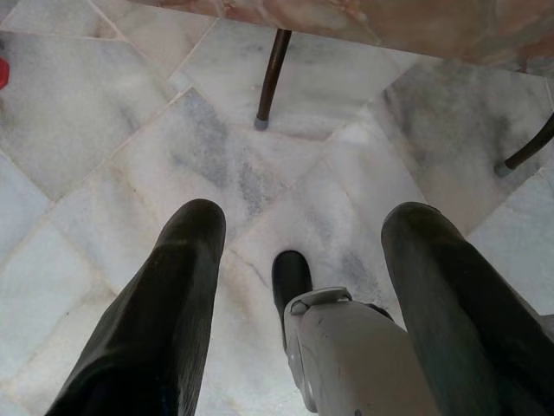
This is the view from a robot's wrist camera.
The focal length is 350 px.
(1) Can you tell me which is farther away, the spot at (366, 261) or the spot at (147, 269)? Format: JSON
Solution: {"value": "spot at (366, 261)"}
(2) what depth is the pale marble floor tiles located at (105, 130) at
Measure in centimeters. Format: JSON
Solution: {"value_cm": 64.4}
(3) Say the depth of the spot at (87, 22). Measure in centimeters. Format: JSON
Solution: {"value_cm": 65.7}
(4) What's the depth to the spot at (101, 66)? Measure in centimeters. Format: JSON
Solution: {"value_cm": 65.1}
